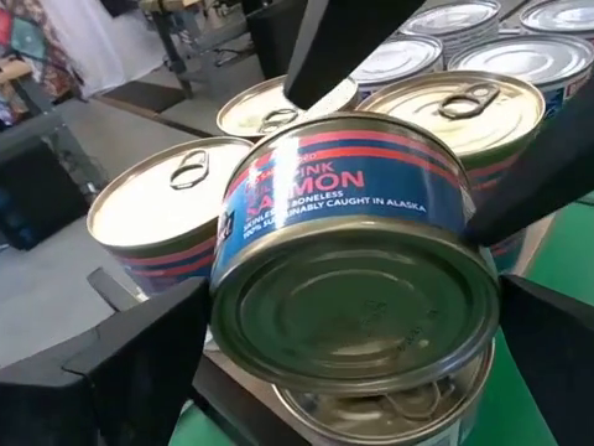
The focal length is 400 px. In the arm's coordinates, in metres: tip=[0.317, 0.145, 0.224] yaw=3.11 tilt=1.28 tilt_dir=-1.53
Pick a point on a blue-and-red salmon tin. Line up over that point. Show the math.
Blue-and-red salmon tin: pixel (354, 212)
Spot straight below the gripper: (358, 296)
Gap right in the picture ≈ 0.005 m
Gap up in the picture ≈ -0.007 m (as if seen from straight overhead; perspective puts the point's pixel above the landing spot)
Picture right, in the arm's axes = (cos(yaw), sin(yaw)) = (cos(3.11), sin(3.11)) = (-1.000, 0.032)
Picture up, in the arm's axes = (-sin(yaw), cos(yaw)) = (-0.032, -1.000)
Move = gap right · picture right + gap up · picture up = 0.005 · (-1.000, 0.032) + (-0.007) · (-0.032, -1.000) = (-0.005, 0.007) m
Goal = tip + move = (0.317, 0.145) + (-0.005, 0.007) = (0.312, 0.152) m
Length of the move = √((-0.005)² + 0.007²) = 0.009 m
Lined up before moving (within 0.02 m)? 0.009 < 0.02, so yes
